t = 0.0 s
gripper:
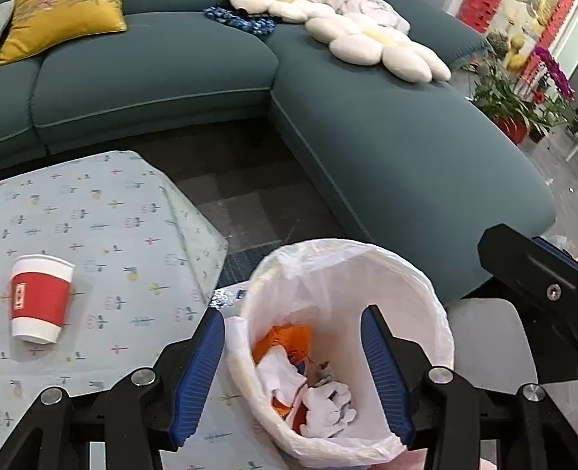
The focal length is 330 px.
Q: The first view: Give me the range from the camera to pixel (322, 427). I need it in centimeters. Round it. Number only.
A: 41
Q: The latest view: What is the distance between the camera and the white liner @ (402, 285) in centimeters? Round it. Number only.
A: 40
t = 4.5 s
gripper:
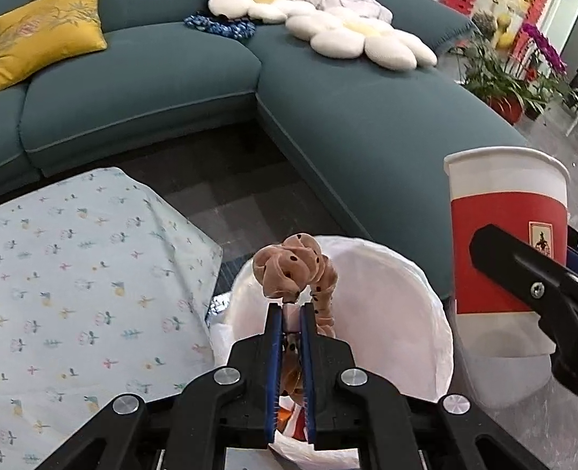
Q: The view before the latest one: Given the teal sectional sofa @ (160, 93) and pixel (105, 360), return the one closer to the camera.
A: pixel (105, 360)
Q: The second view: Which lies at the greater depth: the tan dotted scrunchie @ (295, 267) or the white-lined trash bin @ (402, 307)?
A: white-lined trash bin
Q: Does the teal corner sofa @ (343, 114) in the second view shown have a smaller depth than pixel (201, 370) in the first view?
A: No
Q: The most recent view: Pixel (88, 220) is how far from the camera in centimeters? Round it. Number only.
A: 38
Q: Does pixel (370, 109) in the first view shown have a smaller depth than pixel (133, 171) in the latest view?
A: Yes
